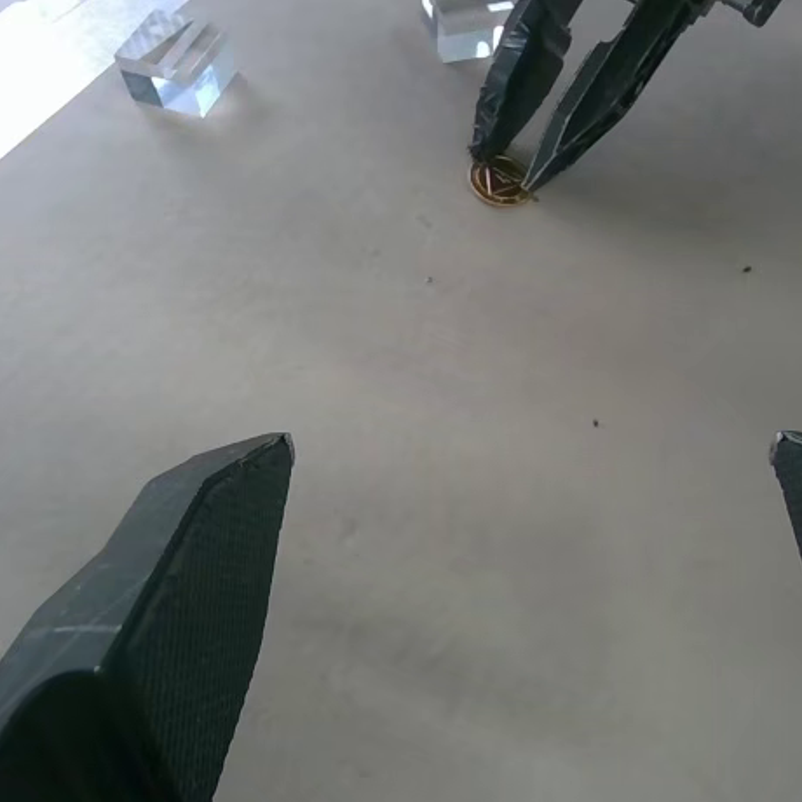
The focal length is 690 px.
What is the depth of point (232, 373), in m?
0.19
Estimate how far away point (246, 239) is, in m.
0.21
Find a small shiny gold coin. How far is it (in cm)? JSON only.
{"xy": [496, 178], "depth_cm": 23.1}
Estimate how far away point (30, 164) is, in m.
0.22
